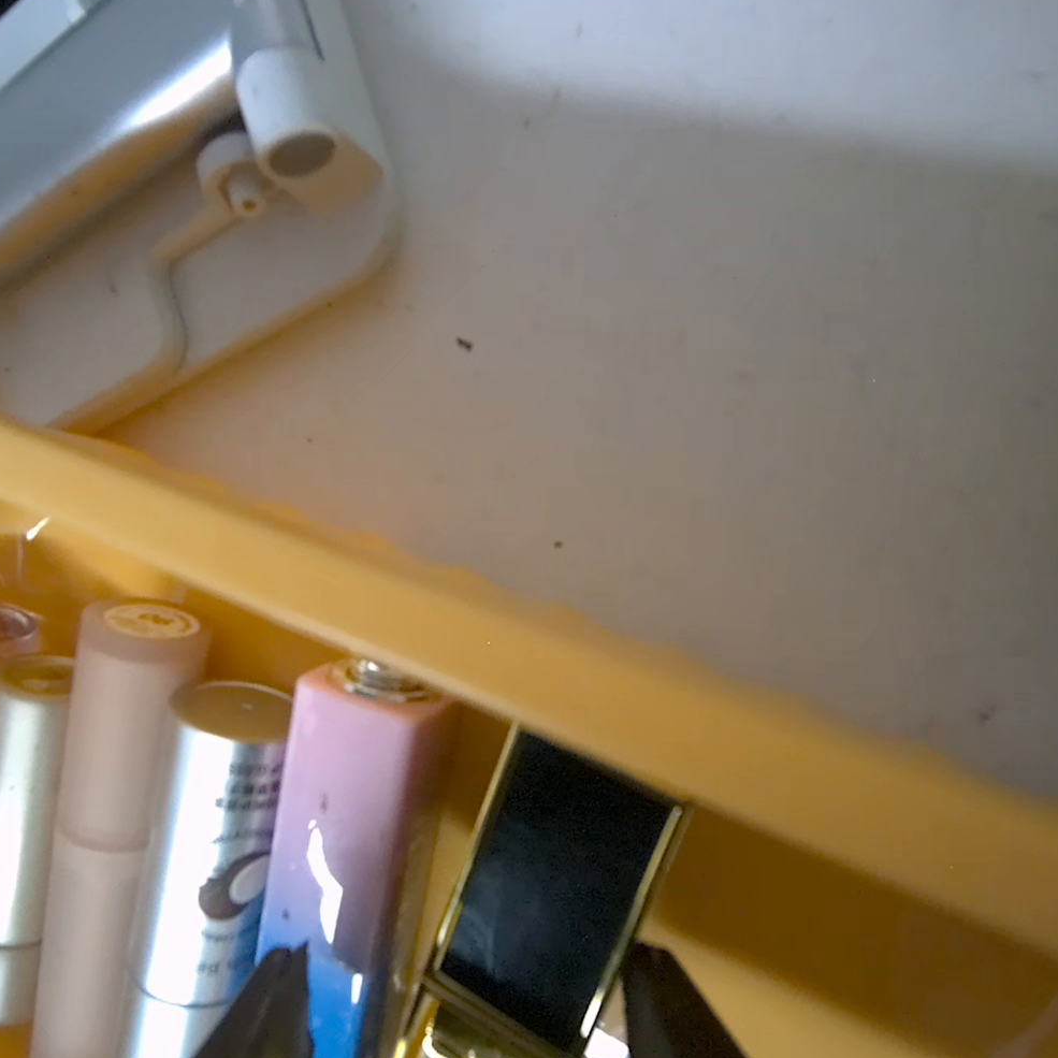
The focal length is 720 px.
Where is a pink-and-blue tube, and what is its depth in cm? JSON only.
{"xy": [363, 820], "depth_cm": 10.1}
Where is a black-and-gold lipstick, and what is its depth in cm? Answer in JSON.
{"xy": [540, 916], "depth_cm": 9.4}
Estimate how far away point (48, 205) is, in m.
0.11
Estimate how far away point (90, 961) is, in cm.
12.7
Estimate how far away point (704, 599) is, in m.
0.10
